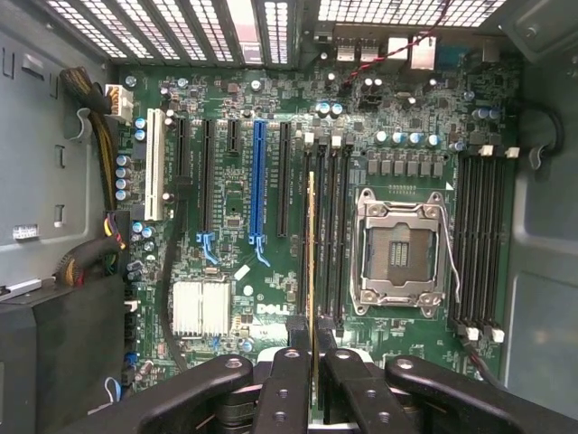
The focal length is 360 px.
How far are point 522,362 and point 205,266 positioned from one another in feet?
0.85

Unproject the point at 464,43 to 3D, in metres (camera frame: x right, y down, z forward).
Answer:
(0.132, -0.133, 0.263)

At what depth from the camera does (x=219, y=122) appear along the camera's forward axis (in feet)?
0.93

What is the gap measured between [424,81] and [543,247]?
0.15 meters

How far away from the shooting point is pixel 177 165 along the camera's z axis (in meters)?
0.28

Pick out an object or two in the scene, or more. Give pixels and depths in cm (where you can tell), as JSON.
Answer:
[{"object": "ram", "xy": [312, 253]}, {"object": "CPU socket", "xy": [403, 253], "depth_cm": 28.6}]

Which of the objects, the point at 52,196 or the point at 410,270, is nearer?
the point at 52,196

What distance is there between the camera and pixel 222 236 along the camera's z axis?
288 mm

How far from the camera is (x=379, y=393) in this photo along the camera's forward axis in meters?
0.09

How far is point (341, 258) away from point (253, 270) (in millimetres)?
72

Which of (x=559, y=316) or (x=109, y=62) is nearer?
(x=559, y=316)

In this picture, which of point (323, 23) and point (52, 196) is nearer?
point (52, 196)

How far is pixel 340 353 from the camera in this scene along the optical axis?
0.12 metres

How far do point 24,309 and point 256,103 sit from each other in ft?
0.67

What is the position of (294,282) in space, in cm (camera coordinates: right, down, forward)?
(0.5, 5.0, 29.0)

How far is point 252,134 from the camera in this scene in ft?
0.93

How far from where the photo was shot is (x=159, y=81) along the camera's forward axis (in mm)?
282

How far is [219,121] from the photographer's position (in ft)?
0.93
